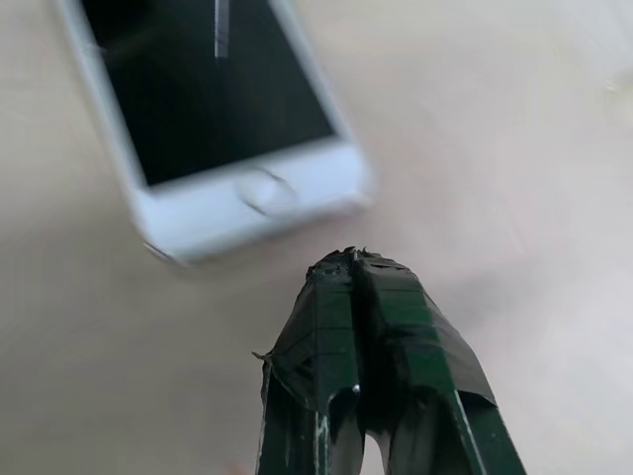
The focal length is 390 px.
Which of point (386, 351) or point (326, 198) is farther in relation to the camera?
point (326, 198)

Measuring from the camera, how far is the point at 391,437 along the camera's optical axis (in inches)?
2.51

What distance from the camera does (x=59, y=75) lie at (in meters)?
0.10

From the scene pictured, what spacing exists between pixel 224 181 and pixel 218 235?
1.4 cm

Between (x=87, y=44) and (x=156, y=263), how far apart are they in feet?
0.20

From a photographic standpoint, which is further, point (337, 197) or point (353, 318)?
point (337, 197)

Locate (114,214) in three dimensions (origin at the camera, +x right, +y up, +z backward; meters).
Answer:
(-0.051, 0.006, -0.100)

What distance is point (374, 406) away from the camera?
6.3cm

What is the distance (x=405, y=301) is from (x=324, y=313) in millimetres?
14

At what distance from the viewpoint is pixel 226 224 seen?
0.10 metres

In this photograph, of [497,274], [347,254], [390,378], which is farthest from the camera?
[497,274]

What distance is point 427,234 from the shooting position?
12.1 centimetres

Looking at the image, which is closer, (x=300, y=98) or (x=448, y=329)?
(x=448, y=329)

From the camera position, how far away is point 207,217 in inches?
3.79

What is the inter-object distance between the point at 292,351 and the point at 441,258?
7.5 centimetres

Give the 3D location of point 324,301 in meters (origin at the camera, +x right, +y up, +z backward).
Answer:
(0.002, -0.011, -0.067)

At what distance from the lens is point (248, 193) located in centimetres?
10.0

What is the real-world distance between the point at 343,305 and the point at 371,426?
20 mm

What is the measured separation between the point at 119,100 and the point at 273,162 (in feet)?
0.14

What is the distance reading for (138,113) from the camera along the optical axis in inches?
3.90

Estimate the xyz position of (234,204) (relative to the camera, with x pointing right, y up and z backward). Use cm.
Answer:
(-1.9, 0.8, -9.9)

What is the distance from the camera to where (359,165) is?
0.376 feet

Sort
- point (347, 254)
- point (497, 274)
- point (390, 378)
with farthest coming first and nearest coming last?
point (497, 274), point (347, 254), point (390, 378)
